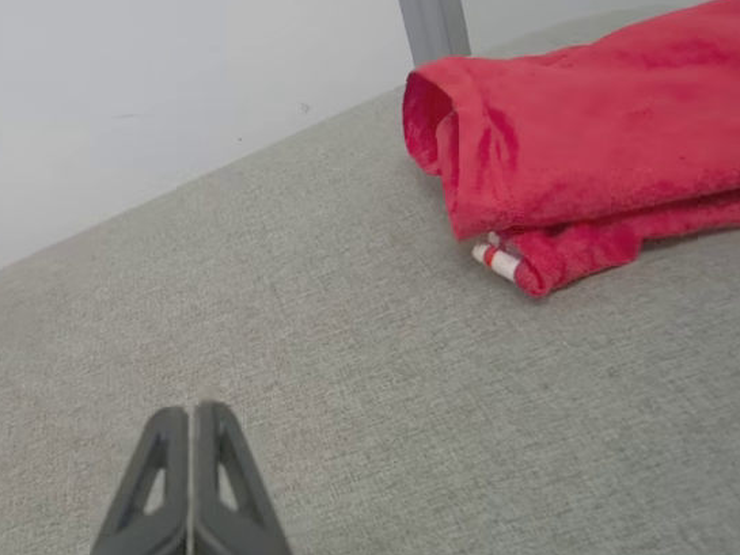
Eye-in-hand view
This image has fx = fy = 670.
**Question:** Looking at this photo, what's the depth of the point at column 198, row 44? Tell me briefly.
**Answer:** 57.0 centimeters, roughly.

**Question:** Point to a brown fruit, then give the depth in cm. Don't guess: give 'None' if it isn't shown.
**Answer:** None

